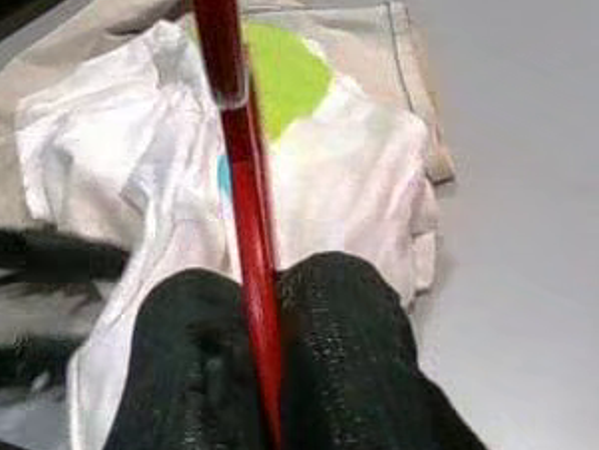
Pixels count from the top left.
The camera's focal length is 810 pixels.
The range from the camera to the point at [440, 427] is 67 millimetres.
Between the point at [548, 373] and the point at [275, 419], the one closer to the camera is the point at [275, 419].
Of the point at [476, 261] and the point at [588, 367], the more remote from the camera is the point at [476, 261].
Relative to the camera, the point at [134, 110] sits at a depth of 438 millimetres.
